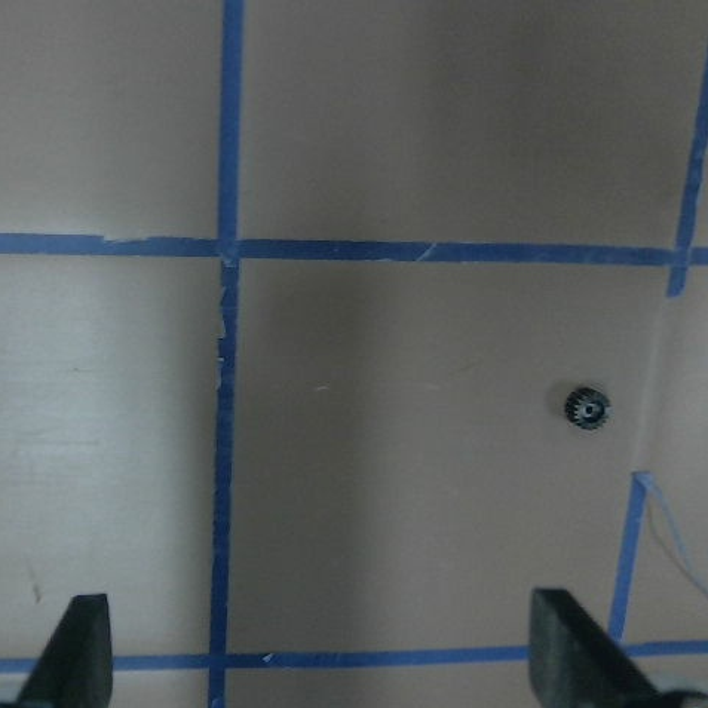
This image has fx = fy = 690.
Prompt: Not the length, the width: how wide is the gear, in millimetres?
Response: 25

